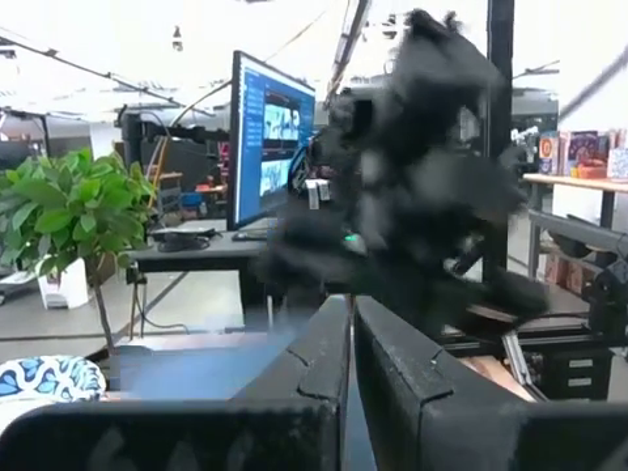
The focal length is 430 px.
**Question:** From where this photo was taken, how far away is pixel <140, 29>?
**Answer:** 439 cm

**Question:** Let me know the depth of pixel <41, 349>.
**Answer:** 285 cm

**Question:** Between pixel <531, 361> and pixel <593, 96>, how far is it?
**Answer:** 367 cm

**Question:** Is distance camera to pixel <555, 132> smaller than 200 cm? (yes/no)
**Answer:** no

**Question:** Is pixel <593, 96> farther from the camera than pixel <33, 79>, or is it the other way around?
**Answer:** pixel <33, 79>

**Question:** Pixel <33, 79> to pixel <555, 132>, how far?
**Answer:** 511 cm

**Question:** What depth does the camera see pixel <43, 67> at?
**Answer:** 451 cm

